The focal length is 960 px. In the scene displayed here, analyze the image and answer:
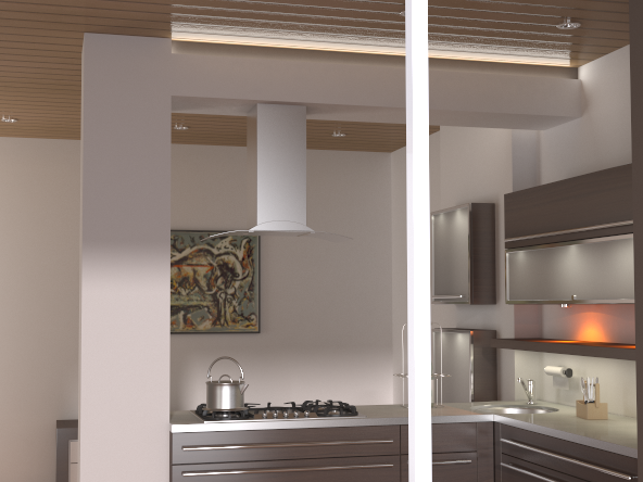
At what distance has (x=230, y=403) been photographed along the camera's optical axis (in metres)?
4.50

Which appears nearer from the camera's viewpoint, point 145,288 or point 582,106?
point 145,288

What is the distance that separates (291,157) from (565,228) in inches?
53.6

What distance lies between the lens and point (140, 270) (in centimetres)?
442

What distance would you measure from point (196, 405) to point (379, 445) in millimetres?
3053

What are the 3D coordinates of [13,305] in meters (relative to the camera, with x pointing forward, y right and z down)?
(7.06, -2.27, 0.48)

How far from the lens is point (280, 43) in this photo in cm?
464

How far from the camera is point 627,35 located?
4.53 meters

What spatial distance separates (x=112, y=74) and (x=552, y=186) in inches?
85.7

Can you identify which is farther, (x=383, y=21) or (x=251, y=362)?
(x=251, y=362)

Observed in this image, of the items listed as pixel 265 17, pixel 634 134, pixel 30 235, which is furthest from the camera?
pixel 30 235

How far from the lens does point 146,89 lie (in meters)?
4.48

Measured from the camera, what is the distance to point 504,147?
18.4ft

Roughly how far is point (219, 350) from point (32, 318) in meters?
1.43

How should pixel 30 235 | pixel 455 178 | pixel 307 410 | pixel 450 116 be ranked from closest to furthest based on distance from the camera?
pixel 307 410, pixel 450 116, pixel 455 178, pixel 30 235

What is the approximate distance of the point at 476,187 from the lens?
5981 millimetres

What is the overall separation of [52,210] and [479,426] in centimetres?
388

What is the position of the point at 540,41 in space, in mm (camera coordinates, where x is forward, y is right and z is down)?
(4634, 1044, -951)

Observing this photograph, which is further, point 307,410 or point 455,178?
point 455,178

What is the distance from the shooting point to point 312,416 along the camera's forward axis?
4.58 meters

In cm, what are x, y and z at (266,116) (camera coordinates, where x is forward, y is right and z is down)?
(471, -27, -61)

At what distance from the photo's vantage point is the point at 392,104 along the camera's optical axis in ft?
15.8

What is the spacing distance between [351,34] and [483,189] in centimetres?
176
